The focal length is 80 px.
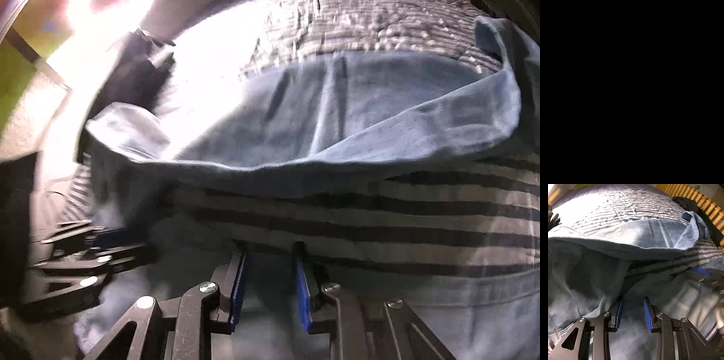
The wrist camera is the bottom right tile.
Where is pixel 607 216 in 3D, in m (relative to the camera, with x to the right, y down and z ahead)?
(-0.099, -0.201, 0.244)

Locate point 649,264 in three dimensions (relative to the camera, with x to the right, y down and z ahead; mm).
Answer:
(28, -16, 169)

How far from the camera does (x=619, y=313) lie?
0.08 meters

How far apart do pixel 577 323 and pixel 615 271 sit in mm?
89

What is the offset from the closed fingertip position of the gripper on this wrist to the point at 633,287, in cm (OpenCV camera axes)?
(-0.1, -1.5, 1.4)

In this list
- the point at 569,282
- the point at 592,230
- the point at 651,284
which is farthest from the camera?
the point at 592,230

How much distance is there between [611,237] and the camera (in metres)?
0.17

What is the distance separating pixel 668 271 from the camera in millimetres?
171

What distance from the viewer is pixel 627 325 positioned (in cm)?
11.1

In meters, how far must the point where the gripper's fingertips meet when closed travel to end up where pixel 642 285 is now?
0.03

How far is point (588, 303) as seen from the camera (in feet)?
0.36

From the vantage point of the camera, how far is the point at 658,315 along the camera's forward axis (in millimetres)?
75

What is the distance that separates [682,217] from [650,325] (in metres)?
0.51

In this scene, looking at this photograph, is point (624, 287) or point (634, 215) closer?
point (624, 287)

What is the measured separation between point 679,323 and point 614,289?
0.10m

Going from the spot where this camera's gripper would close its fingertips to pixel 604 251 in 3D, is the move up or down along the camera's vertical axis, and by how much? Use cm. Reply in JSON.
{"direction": "up", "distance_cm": 6.8}

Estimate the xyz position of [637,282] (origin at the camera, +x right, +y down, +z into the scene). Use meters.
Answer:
(0.003, 0.019, 0.147)

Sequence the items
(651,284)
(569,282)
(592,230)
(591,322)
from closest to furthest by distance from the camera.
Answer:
(591,322) < (569,282) < (651,284) < (592,230)

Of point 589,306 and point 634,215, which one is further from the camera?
point 634,215

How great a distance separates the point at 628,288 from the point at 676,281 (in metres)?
0.10

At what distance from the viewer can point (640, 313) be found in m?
0.12

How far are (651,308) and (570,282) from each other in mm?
129

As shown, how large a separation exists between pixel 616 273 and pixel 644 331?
102 millimetres

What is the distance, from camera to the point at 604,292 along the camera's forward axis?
0.12 metres

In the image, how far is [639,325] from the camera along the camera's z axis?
0.369ft

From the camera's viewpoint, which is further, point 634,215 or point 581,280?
point 634,215

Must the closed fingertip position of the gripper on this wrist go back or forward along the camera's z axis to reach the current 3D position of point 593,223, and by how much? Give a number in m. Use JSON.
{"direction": "forward", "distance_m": 0.094}
